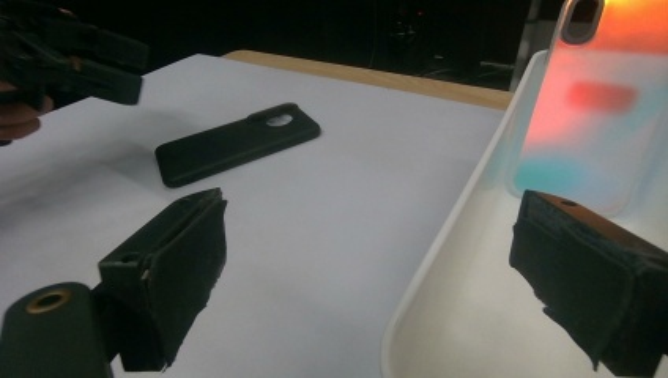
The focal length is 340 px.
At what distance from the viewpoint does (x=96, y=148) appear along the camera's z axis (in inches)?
15.23

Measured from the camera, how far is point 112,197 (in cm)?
31.3

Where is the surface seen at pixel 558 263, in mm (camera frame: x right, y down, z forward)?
(52, 18, 79)

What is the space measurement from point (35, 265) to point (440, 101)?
1.363 feet

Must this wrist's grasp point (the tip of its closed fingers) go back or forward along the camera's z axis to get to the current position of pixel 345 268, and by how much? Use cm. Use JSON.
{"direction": "forward", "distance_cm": 11.8}

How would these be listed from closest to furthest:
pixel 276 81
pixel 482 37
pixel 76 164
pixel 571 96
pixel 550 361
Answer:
pixel 550 361 < pixel 571 96 < pixel 76 164 < pixel 276 81 < pixel 482 37

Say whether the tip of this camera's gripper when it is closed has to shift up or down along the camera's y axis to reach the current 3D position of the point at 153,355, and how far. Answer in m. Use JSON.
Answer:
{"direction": "down", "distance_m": 0.026}

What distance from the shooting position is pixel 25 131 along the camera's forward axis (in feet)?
0.951

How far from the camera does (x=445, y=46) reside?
6.402ft

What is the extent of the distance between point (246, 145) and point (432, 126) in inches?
7.68

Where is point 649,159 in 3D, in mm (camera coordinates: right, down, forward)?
(220, -20, 236)

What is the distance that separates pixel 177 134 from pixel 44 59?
0.578 ft

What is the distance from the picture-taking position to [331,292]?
0.713 feet

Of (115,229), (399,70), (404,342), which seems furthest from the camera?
(399,70)

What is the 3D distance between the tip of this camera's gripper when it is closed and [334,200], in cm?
17.3

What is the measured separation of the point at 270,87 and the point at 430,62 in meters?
1.833

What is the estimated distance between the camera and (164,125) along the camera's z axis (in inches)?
16.51

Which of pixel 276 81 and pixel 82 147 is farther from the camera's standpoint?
pixel 276 81

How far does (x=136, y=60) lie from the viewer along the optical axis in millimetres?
332

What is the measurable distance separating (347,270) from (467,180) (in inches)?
5.35

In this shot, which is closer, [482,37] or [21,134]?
[21,134]

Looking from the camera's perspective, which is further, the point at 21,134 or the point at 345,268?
the point at 21,134

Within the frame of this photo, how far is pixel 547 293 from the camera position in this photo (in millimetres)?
83

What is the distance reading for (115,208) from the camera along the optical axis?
0.301 metres

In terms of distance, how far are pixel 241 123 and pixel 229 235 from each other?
0.529 feet

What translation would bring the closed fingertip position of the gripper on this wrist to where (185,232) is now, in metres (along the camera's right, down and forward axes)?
(-0.040, 0.003, -0.040)

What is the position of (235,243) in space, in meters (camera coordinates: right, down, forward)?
(-0.073, 0.041, 0.257)
